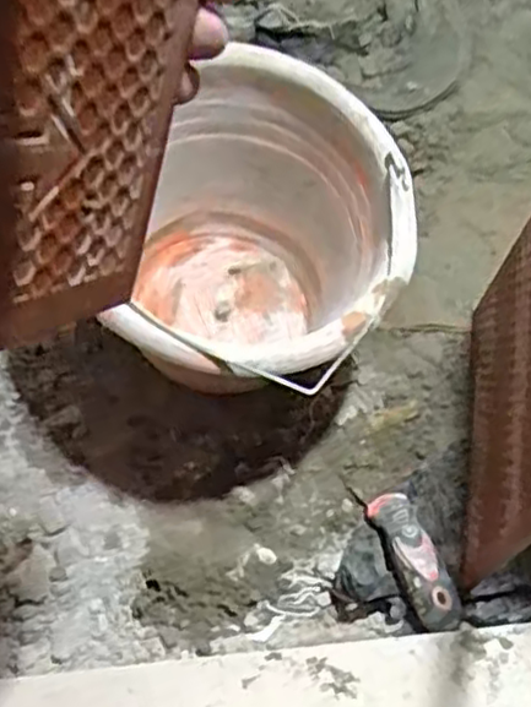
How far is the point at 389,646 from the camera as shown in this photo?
523mm

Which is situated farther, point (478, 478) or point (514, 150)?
point (514, 150)

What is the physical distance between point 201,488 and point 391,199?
26.1 cm

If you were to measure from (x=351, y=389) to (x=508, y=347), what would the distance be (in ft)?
0.477

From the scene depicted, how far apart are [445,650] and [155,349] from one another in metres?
0.277

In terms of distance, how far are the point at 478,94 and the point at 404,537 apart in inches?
19.33

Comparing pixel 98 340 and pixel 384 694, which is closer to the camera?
pixel 384 694

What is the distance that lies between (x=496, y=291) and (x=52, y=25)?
1.594 ft

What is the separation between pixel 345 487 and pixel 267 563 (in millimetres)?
87

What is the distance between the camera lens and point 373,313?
535 millimetres

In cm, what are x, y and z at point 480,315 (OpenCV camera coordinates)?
(18.0, -2.9, 66.6)

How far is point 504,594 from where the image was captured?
547 millimetres

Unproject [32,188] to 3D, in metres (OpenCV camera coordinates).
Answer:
(-0.066, -0.045, 0.244)

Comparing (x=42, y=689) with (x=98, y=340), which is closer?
(x=42, y=689)

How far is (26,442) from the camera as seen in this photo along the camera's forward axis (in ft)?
2.088

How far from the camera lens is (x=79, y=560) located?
1.974 ft

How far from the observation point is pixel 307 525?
61.7 centimetres

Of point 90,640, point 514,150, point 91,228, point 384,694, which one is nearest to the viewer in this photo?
point 91,228

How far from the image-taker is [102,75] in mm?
255

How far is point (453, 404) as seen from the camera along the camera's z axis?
0.657 metres

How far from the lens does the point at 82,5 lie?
0.234 metres

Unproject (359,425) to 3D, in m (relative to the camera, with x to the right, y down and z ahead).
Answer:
(0.079, 0.062, 0.658)

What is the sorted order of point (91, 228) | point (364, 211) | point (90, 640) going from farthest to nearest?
point (364, 211), point (90, 640), point (91, 228)
